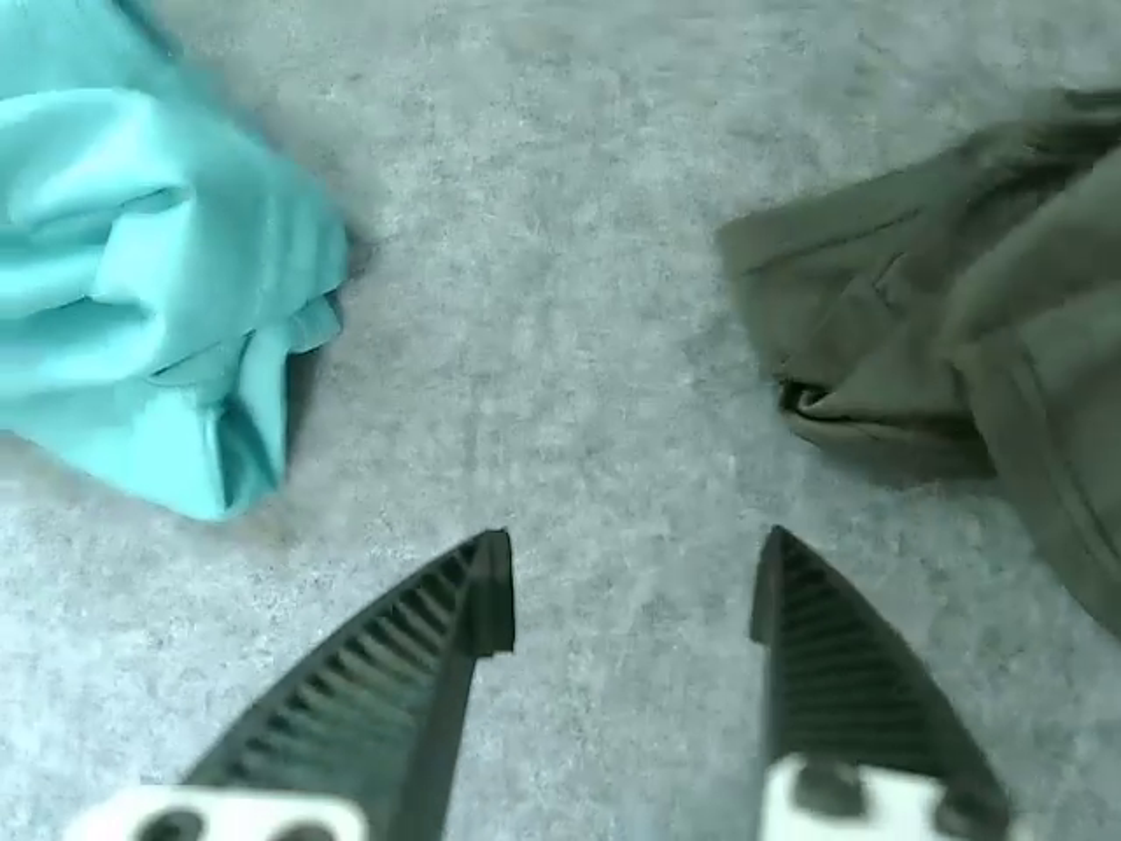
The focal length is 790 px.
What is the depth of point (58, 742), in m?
0.282
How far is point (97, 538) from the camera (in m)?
0.284
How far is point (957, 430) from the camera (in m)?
0.247
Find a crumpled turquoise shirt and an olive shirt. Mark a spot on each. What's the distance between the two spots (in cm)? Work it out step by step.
Crumpled turquoise shirt: at (149, 263), depth: about 22.4 cm
Olive shirt: at (955, 335), depth: about 24.6 cm
Gap in the image plane: about 23.9 cm
Depth gap = 24.6 - 22.4 = 2.2 cm
Total distance = sqrt(gap in the image plane^2 + depth gap^2) = sqrt(23.9^2 + 2.2^2) = 24.0 cm
